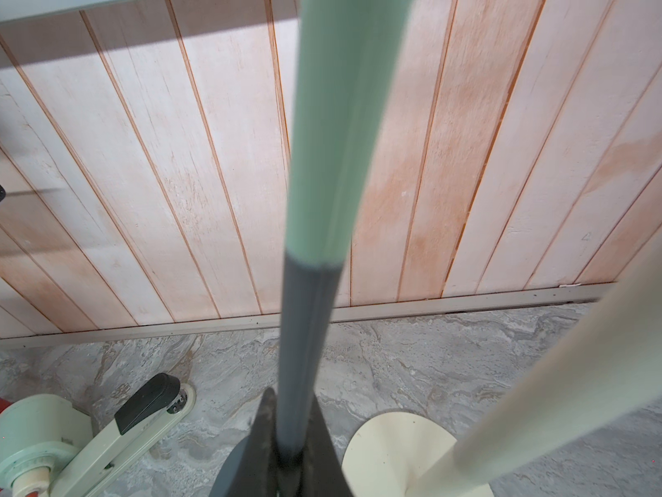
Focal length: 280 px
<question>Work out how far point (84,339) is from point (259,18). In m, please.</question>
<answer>About 0.497 metres</answer>
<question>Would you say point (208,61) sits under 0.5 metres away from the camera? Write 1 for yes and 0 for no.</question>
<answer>1</answer>
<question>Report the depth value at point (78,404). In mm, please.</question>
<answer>About 332 millimetres</answer>
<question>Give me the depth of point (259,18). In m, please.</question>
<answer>About 0.211 metres</answer>
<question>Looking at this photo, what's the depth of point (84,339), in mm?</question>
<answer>About 398 millimetres</answer>
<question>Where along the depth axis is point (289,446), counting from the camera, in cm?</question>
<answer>About 6.4 centimetres</answer>
